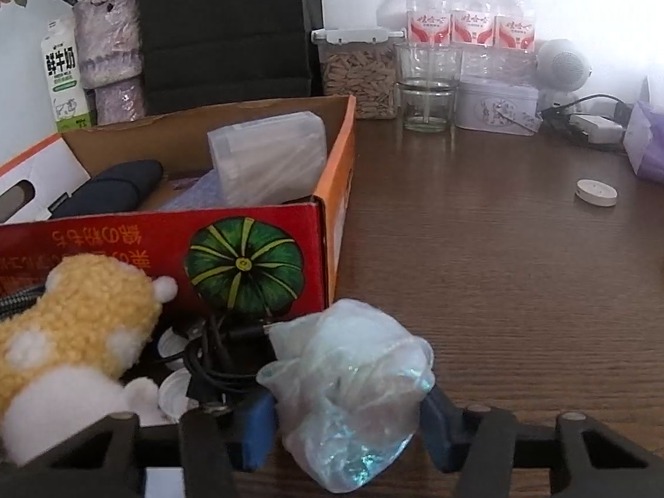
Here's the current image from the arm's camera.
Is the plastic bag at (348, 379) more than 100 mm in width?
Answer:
No
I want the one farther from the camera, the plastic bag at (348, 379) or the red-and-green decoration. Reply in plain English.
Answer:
The farther one is the red-and-green decoration.
